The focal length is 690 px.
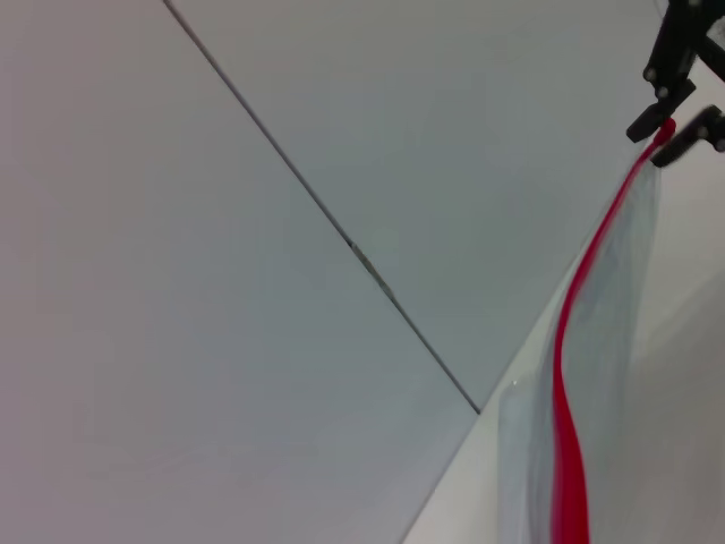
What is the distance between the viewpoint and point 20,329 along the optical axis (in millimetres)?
308

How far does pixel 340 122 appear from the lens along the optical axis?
1.340ft

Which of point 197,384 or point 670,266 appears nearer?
point 197,384

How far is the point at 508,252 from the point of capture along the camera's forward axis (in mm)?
511

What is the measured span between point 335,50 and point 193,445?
236 mm

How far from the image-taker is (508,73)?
0.496 meters

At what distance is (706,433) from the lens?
1.256 feet

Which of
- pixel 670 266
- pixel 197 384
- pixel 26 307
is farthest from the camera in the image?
pixel 670 266

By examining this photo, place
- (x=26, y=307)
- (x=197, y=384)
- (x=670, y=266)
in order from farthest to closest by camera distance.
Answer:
1. (x=670, y=266)
2. (x=197, y=384)
3. (x=26, y=307)

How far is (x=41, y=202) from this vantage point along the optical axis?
0.312 metres

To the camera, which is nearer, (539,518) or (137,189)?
(137,189)

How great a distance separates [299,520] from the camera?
1.336 feet

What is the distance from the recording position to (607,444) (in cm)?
41.6

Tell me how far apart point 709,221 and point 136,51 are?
0.409m

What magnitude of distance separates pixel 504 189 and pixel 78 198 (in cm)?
29.9

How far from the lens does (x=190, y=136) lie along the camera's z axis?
13.90 inches

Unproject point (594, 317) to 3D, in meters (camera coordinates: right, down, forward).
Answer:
(0.173, 0.031, 0.503)

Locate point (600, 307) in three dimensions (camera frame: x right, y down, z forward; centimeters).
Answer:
(18.0, 2.4, 50.7)

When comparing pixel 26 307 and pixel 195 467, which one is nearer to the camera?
pixel 26 307

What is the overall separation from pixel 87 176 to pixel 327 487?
227 millimetres

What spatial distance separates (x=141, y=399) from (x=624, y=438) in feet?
0.908

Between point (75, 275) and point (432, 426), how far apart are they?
25.8 centimetres

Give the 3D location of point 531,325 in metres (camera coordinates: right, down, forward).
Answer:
(0.137, 0.039, 0.535)
